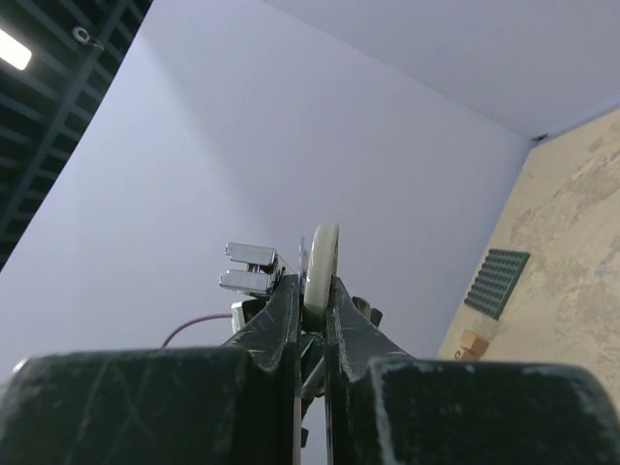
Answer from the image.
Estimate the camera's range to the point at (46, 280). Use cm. 81.0 cm
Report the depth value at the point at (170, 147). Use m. 0.842 m
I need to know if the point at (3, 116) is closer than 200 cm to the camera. nope
